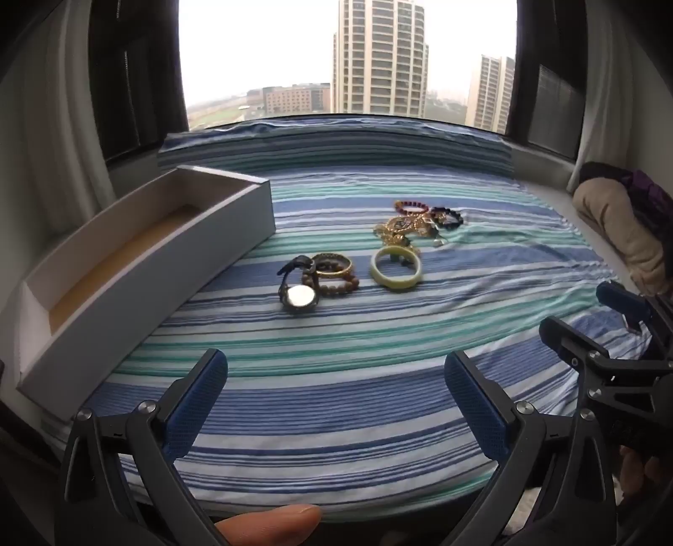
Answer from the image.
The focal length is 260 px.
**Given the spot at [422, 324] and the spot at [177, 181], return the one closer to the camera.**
The spot at [422, 324]

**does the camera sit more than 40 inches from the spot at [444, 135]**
No

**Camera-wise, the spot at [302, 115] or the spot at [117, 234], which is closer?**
The spot at [117, 234]

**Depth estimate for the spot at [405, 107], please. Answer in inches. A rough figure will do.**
29 inches

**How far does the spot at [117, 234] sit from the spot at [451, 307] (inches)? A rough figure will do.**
25 inches

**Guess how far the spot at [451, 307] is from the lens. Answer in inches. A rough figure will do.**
12 inches

